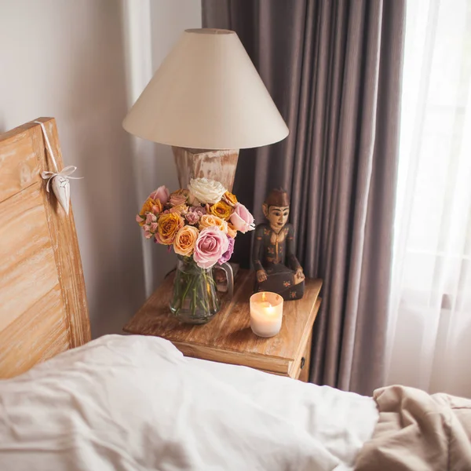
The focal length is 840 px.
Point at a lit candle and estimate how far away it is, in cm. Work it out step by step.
Pixel: (266, 313)
Opposite edges: (265, 336), (266, 291)
Size in pixels = sqrt((266 - 265)^2 + (336 - 291)^2) = 45 px
Physical size: about 10.4 cm
Depth = focal length * physical size / size in pixels = 840 * 10.4 / 45 = 194.1 cm
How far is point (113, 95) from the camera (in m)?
2.088
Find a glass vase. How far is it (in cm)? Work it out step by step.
Pixel: (194, 293)
Opposite edges: (188, 257), (198, 323)
Size in pixels = sqrt((198 - 188)^2 + (323 - 257)^2) = 67 px
Physical size: about 15.8 cm
Depth = focal length * physical size / size in pixels = 840 * 15.8 / 67 = 198.1 cm
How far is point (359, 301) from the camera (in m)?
2.243
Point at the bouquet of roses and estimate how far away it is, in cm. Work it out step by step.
Pixel: (195, 239)
Opposite edges: (195, 178), (195, 323)
Size in pixels = 323 - 178 = 145 px
Physical size: about 32.3 cm
Depth = focal length * physical size / size in pixels = 840 * 32.3 / 145 = 187.1 cm
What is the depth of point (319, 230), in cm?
220.9
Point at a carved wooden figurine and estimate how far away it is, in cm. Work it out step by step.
Pixel: (277, 250)
Opposite edges: (272, 190), (283, 298)
Size in pixels = sqrt((283 - 272)^2 + (298 - 190)^2) = 109 px
Physical size: about 27.1 cm
Depth = focal length * physical size / size in pixels = 840 * 27.1 / 109 = 208.8 cm
